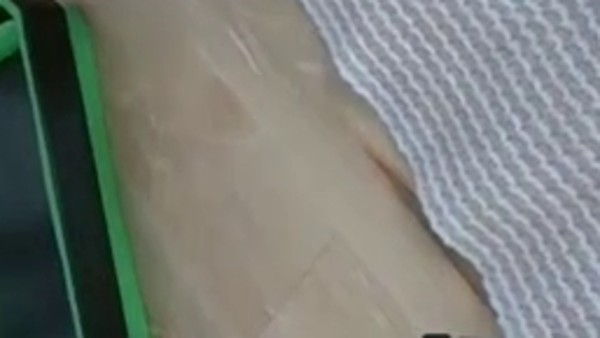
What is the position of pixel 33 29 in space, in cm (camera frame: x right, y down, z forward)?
(-6.8, -3.5, 20.8)

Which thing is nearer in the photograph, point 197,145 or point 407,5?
point 407,5

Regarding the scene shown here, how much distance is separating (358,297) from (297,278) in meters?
0.02

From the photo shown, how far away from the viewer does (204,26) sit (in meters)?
0.19

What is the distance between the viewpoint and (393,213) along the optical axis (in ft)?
0.50

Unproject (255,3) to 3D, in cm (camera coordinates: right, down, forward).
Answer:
(-0.9, -3.6, 17.4)

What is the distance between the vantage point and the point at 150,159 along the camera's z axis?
0.20 meters

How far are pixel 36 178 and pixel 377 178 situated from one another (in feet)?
0.39

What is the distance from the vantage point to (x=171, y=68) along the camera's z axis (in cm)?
19.6

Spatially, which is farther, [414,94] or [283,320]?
[283,320]

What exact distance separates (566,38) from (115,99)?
0.13 meters

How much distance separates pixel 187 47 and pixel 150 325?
0.249ft

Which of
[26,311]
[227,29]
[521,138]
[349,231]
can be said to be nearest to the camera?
[521,138]

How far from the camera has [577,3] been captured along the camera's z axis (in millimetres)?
122

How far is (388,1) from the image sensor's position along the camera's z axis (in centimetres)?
14.9

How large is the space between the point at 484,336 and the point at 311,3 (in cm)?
7.7

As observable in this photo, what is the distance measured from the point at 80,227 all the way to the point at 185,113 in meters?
0.04

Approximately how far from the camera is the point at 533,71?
128 millimetres

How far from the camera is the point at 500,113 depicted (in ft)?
0.44

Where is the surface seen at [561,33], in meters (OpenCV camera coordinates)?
(0.044, -0.023, 0.124)

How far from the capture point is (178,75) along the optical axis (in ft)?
0.64

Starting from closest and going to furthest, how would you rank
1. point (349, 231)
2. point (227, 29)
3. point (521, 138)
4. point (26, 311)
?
point (521, 138)
point (349, 231)
point (227, 29)
point (26, 311)
